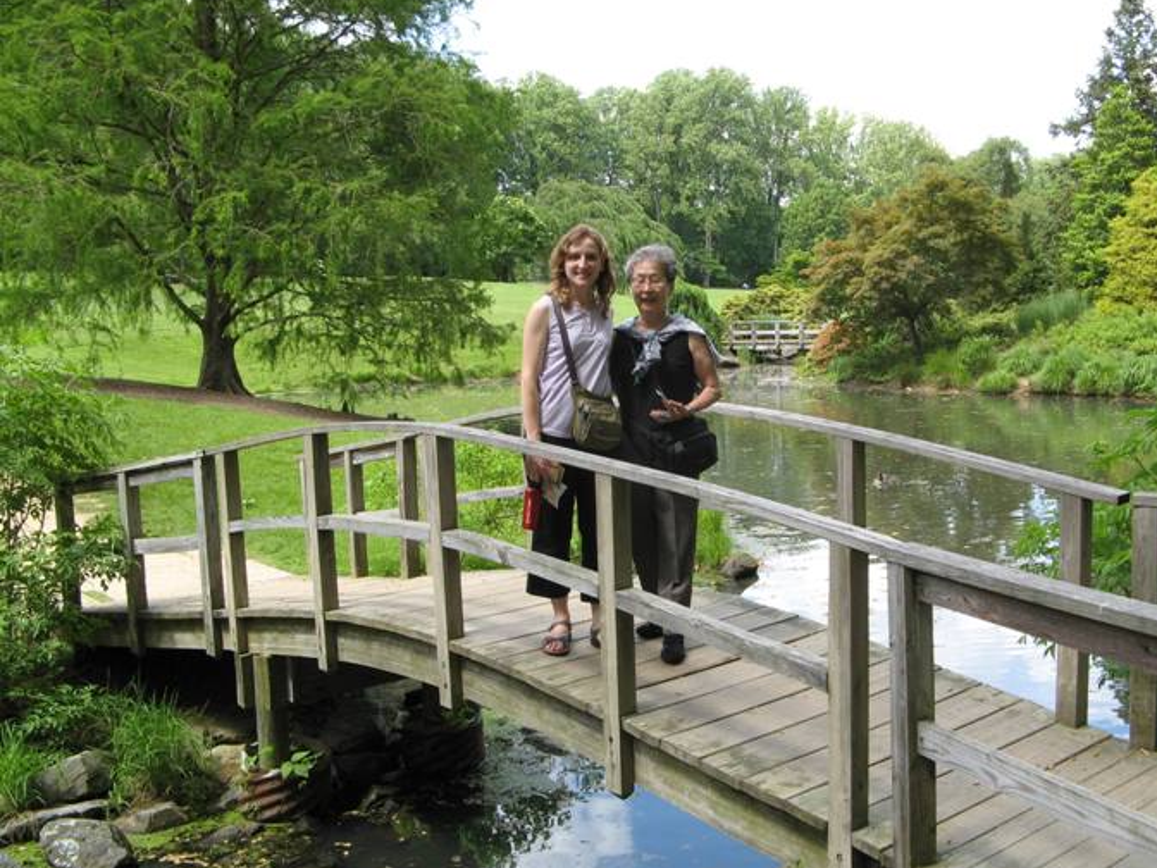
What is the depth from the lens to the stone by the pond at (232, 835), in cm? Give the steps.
Opposite edges: (202, 839), (262, 828)
Real size across the line of sight ≈ 33.4 cm
Size in the image = √((262 − 202)² + (839 − 828)²) = 61 px
Focal length ≈ 1200 px
Distance from the camera = focal length × real size / size in the image = 1200 × 33.4 / 61 = 657.0 cm
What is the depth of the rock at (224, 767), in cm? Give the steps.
Opposite edges: (226, 744), (226, 784)
Real size across the line of sight ≈ 24.4 cm
Size in the image = 784 − 744 = 40 px
Distance from the camera = focal length × real size / size in the image = 1200 × 24.4 / 40 = 732.0 cm
